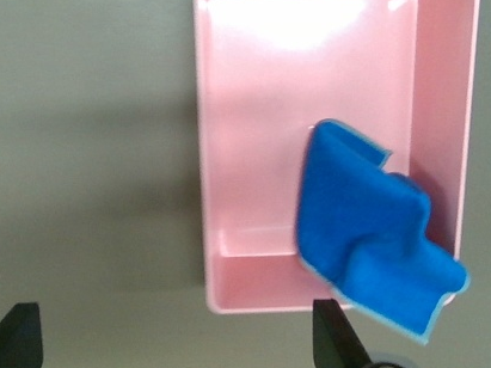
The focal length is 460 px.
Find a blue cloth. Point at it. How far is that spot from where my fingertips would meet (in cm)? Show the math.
Where the fingertips would meet: pixel (178, 307), depth: about 16.4 cm
Blue cloth: pixel (364, 215), depth: about 47.4 cm
Forward = object depth - fingertip depth = 47.4 - 16.4 = 31.0 cm
Right of the fingertips: about 17.1 cm
Down from the fingertips: about 1.9 cm
Straight-line distance = sqrt(forward^2 + right^2 + down^2) = sqrt(31.0^2 + 17.1^2 + 1.9^2) = 35.5 cm
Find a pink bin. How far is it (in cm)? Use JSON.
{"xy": [358, 44], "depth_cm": 49.4}
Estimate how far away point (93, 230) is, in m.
0.544
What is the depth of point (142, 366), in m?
0.584
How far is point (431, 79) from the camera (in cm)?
46.8
